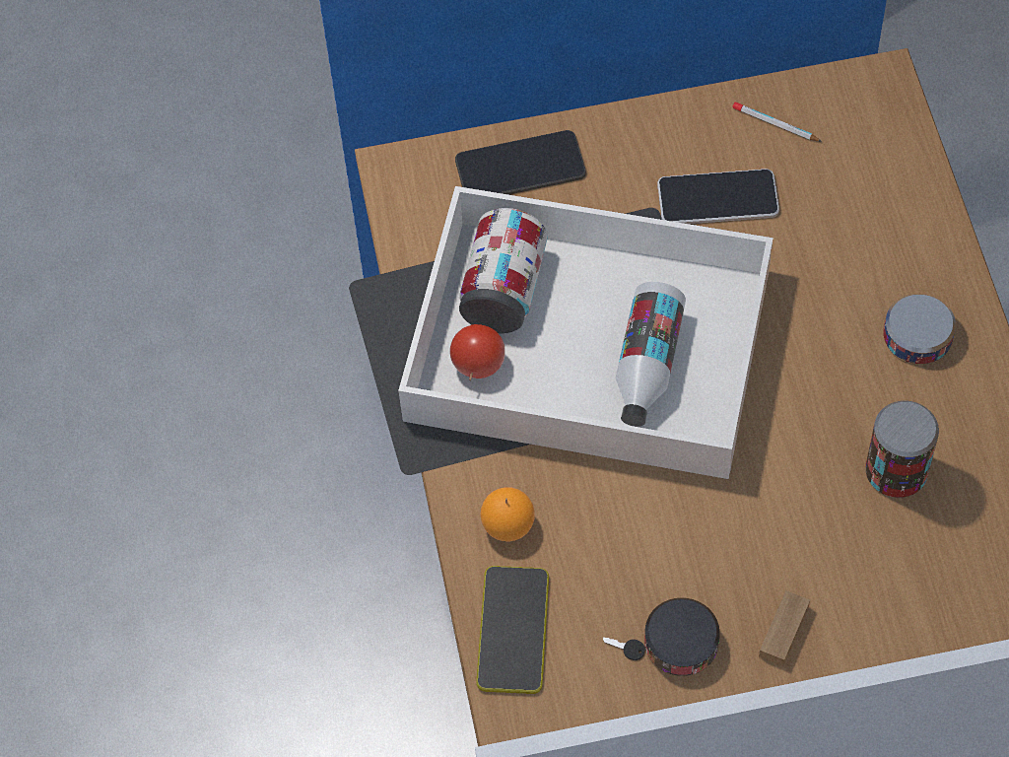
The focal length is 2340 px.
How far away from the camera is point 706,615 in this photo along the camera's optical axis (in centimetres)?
265.7

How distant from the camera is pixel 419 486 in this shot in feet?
11.767

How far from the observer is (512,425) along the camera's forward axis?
278.4 cm

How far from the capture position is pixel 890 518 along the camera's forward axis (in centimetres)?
274.9

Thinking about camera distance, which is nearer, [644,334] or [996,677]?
[996,677]

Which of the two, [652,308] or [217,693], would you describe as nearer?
[652,308]

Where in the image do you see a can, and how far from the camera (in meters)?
(682, 636), 2.645 meters

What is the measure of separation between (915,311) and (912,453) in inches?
9.79

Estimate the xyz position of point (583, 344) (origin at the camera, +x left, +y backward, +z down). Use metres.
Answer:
(-0.098, -2.879, -0.042)

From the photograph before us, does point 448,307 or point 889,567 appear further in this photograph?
point 448,307

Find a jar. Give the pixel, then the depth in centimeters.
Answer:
[503,269], 283.4 centimeters

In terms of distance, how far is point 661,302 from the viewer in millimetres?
2832

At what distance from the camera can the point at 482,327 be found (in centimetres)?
282.4

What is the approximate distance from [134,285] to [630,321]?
1.216m

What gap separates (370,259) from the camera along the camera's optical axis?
11.442 ft

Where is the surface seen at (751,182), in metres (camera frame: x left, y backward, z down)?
(-0.315, -2.985, -0.250)

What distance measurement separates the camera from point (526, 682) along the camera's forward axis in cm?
265.2

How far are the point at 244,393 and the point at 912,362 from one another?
4.042 feet

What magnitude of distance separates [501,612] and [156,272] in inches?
51.76
